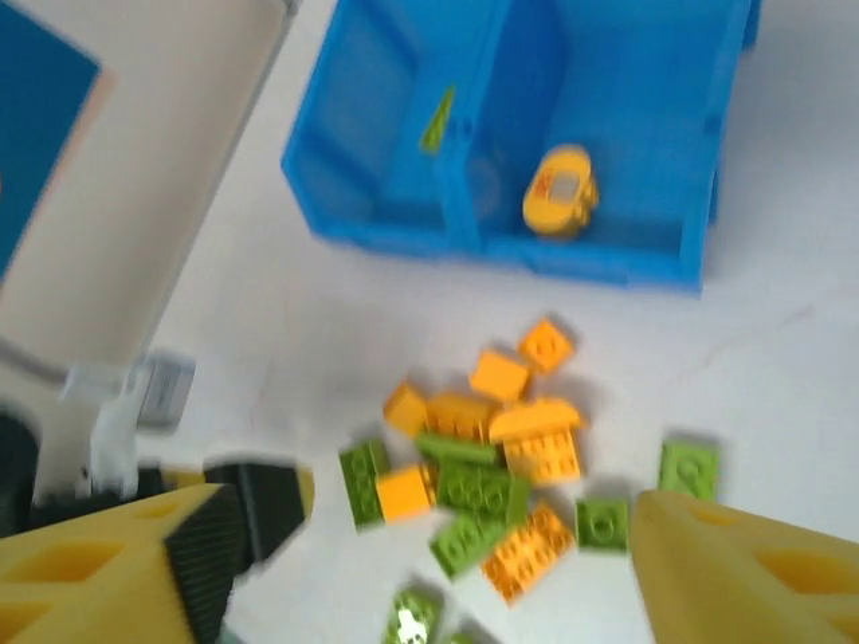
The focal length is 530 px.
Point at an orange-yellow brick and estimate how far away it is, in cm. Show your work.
Pixel: (526, 556)
Opposite edges: (494, 587), (560, 520)
Size in pixels = √((560 - 494)² + (587 - 520)²) = 94 px
True size ≈ 6.3 cm
Distance from the camera = focal length × true size / size in pixels = 530 × 6.3 / 94 = 35.5 cm
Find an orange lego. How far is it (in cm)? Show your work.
Pixel: (546, 348)
Opposite edges: (529, 331), (562, 361)
Size in pixels = √((562 - 529)² + (361 - 331)²) = 45 px
True size ≈ 3.2 cm
Distance from the camera = focal length × true size / size in pixels = 530 × 3.2 / 45 = 37.7 cm
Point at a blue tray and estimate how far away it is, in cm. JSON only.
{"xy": [627, 79], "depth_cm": 41.1}
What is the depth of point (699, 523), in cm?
7.6
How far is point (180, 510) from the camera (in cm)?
7.9
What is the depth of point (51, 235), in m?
0.578
